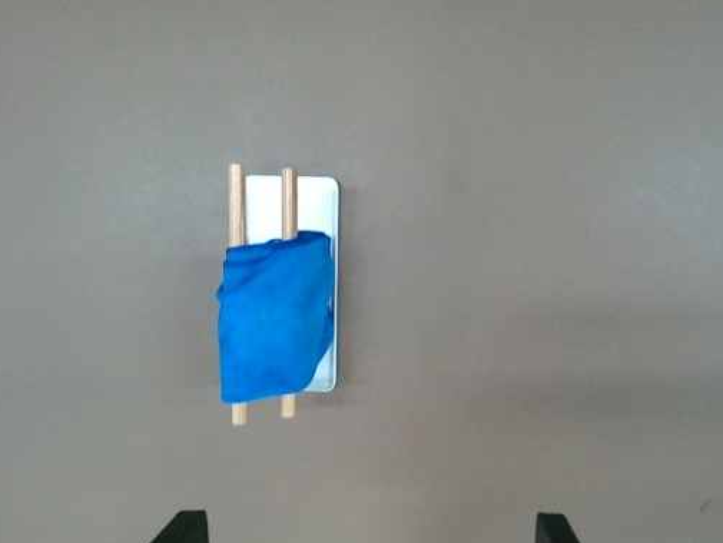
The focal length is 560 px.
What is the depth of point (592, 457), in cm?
65.7
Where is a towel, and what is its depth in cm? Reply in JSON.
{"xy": [277, 287], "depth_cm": 51.3}
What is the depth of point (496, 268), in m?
0.626
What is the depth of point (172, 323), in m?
0.650
